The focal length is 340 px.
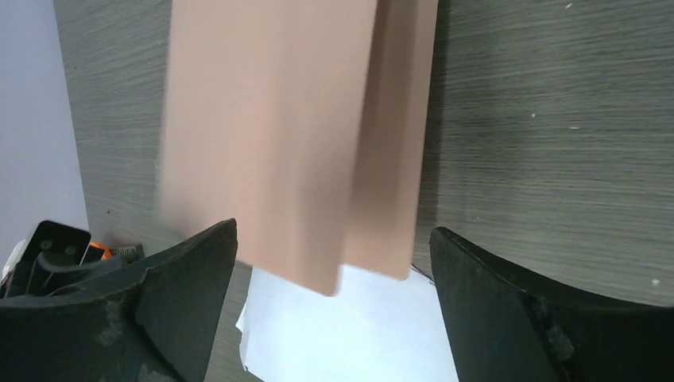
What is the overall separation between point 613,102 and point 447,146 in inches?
3.51

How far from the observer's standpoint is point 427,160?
0.24 metres

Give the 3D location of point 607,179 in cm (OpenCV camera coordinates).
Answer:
(14.6, -0.7, 18.5)

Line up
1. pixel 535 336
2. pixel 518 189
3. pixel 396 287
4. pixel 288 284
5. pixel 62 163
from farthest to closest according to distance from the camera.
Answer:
pixel 62 163
pixel 288 284
pixel 396 287
pixel 518 189
pixel 535 336

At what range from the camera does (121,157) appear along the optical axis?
1.598 ft

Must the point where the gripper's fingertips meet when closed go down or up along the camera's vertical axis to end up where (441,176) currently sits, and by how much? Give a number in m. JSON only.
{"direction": "up", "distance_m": 0.028}

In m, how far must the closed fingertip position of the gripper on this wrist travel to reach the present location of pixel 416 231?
0.12

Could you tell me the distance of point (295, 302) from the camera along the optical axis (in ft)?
1.09

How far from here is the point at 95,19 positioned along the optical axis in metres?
0.47

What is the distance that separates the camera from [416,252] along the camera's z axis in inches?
10.03

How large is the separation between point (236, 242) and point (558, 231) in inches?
7.16

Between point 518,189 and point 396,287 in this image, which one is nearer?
point 518,189

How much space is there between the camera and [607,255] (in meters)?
0.19

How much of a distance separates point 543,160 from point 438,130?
0.07 metres

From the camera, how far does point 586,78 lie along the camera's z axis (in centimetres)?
18.3

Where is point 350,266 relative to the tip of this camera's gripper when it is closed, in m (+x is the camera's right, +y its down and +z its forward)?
(0.012, 0.045, 0.139)

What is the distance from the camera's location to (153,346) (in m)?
0.08

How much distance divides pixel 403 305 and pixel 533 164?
13.9cm

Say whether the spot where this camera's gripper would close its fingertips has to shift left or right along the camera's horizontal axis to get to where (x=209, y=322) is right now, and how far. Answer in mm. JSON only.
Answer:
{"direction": "left", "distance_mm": 42}

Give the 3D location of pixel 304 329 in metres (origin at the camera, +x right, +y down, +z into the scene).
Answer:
(-0.033, 0.133, 0.331)

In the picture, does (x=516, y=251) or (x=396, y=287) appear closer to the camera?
(x=516, y=251)

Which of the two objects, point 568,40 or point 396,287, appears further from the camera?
point 396,287

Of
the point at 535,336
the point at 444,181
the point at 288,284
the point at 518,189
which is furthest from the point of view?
the point at 288,284

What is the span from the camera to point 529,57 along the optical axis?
0.643 feet

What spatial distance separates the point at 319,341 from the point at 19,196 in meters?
0.58

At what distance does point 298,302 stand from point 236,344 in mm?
133

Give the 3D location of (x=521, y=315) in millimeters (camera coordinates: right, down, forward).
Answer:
(40, 27, 75)
